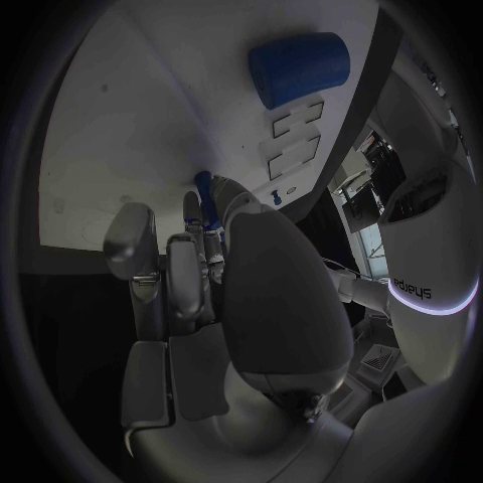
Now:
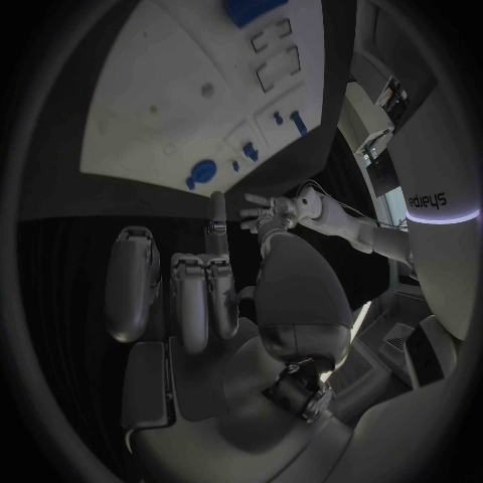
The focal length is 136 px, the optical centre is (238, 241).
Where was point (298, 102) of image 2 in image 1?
[297, 179]
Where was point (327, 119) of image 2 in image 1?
[319, 185]
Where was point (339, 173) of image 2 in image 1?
[316, 215]
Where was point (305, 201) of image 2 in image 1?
hidden
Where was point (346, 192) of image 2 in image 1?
[322, 234]
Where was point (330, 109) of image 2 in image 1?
[324, 178]
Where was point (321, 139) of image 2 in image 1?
[308, 200]
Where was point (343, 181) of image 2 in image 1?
[320, 223]
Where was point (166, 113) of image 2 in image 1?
[143, 201]
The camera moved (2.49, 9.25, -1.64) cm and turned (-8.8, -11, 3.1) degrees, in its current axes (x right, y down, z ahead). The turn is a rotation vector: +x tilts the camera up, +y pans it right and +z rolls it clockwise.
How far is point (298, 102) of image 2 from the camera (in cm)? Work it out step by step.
In image 1: (297, 179)
Lens distortion: too large to triangulate
Depth by eye ≈ 20.2 cm
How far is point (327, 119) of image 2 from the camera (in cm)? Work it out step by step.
In image 1: (319, 185)
Lens distortion: too large to triangulate
Depth by eye ≈ 27.7 cm
